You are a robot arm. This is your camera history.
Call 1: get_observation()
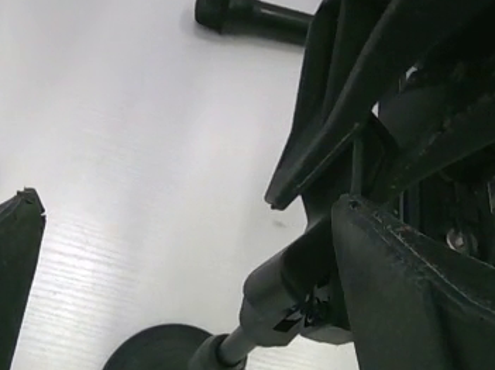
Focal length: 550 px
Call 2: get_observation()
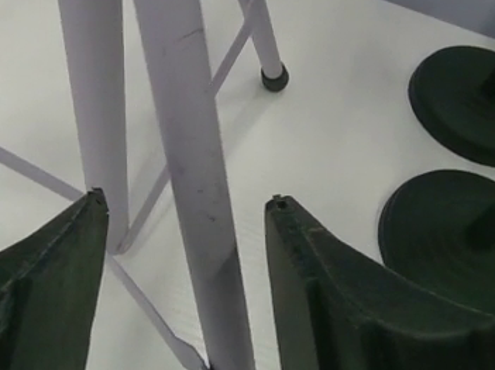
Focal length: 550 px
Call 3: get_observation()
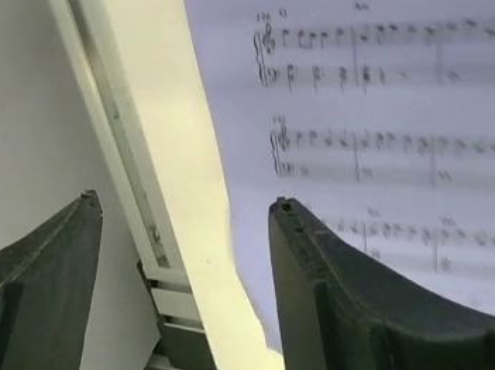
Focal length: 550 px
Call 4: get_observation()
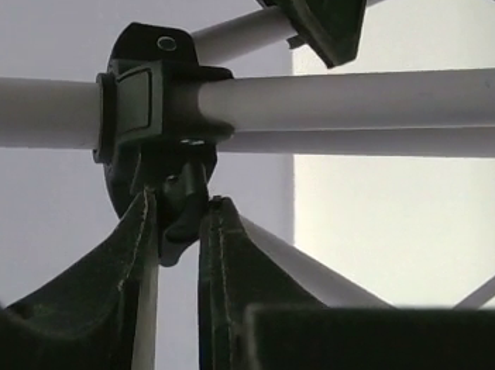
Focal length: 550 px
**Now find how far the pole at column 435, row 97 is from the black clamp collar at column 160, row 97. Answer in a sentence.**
The vector from the black clamp collar at column 160, row 97 to the pole at column 435, row 97 has a length of 6.3 cm.

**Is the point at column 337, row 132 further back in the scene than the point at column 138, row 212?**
yes

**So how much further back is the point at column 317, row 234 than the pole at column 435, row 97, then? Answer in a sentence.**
In this image, the point at column 317, row 234 is behind the pole at column 435, row 97 by roughly 51.4 cm.

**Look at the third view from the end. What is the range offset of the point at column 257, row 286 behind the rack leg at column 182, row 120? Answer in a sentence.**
The difference in camera distance, the point at column 257, row 286 minus the rack leg at column 182, row 120, is 20.8 cm.

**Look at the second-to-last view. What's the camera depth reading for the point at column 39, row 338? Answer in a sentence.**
From the lens, the point at column 39, row 338 is about 9.6 cm away.

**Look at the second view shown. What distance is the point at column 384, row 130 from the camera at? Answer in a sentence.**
The distance from the camera to the point at column 384, row 130 is 40.4 cm.

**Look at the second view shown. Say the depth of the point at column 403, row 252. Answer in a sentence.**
In camera coordinates, the point at column 403, row 252 has a depth of 34.1 cm.

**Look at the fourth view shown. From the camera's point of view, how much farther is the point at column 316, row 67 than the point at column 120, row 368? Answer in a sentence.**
The front-to-back separation from the point at column 120, row 368 back to the point at column 316, row 67 is 55.2 cm.

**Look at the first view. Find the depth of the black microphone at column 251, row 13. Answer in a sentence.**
From where the picture was taken, the black microphone at column 251, row 13 is about 55.9 cm away.

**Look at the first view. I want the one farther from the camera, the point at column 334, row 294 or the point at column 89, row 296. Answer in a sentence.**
Out of the point at column 334, row 294 and the point at column 89, row 296, the one further from the camera is the point at column 89, row 296.

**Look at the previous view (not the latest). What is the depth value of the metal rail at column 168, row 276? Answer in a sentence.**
The range from the camera to the metal rail at column 168, row 276 is 32.9 cm.

